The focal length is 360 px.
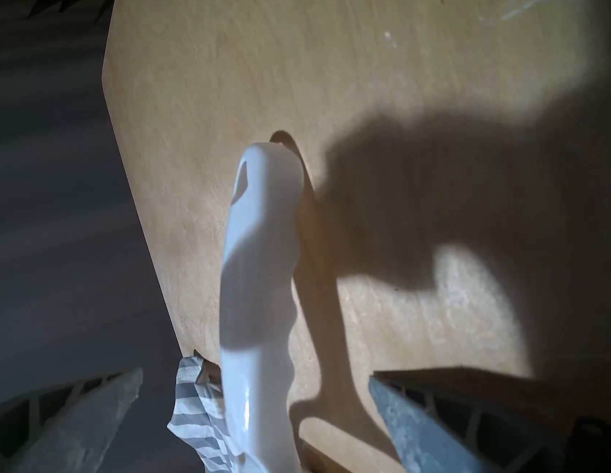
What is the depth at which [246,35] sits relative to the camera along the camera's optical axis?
0.423ft

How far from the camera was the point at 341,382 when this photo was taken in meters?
0.136

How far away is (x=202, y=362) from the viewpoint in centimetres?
30.4

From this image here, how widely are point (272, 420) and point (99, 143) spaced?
0.942 m

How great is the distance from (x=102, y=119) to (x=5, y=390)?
73.3 centimetres

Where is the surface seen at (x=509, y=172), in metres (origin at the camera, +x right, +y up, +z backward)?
(0.040, 0.013, -0.071)

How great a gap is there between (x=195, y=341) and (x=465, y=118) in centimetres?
31.0

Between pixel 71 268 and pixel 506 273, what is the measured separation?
954 mm

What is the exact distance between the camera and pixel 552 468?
0.056m

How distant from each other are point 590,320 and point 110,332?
3.247ft

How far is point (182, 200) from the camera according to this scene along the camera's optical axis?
23.7 centimetres

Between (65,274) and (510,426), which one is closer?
(510,426)

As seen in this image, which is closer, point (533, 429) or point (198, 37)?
point (533, 429)

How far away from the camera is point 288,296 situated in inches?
4.45

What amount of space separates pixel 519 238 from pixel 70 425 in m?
0.104

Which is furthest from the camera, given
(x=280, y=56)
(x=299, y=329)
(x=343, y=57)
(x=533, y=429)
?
(x=299, y=329)

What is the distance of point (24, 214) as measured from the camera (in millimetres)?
732

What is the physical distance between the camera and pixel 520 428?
66 millimetres

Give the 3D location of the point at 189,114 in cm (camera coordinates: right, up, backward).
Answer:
(-6.2, 6.8, -18.9)

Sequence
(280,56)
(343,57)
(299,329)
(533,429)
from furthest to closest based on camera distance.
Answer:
(299,329) > (280,56) > (343,57) > (533,429)

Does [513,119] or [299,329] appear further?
[299,329]

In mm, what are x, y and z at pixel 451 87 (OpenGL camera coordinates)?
(31, 31, -76)

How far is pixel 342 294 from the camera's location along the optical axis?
0.123m
